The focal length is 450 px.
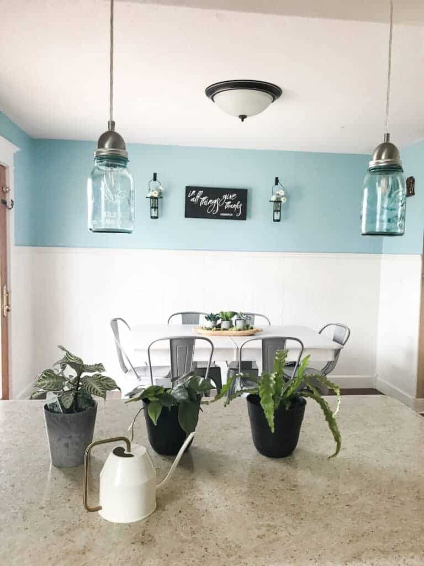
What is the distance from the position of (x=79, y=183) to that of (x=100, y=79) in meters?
1.78

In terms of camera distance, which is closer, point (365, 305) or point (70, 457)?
point (70, 457)

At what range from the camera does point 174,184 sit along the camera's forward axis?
176 inches

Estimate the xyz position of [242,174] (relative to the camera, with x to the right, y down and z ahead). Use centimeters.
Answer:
(31, -110, 454)

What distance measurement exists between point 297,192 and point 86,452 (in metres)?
4.05

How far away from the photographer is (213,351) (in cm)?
319

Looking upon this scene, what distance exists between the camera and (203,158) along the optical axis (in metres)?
4.49

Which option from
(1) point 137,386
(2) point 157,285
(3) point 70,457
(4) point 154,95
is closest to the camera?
(3) point 70,457

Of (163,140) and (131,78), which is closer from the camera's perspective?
(131,78)

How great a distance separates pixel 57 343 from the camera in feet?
14.6

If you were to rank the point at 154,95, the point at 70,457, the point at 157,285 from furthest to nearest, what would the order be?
the point at 157,285, the point at 154,95, the point at 70,457

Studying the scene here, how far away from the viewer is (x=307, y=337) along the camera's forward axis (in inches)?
142

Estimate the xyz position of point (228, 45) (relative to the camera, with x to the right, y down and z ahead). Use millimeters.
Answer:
(84, -1185, 2242)

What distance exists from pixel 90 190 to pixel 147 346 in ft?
7.03

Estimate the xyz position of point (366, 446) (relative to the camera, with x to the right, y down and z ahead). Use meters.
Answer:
(0.45, 0.48, 1.32)

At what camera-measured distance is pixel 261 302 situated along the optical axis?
4621mm

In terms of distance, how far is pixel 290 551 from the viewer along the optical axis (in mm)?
848

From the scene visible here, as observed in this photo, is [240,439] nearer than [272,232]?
Yes

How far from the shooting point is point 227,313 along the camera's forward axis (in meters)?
3.80

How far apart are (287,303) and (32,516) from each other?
12.7 feet

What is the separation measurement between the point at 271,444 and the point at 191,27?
1.86 m

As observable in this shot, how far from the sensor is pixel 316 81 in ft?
8.82

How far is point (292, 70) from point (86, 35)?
1.12 metres
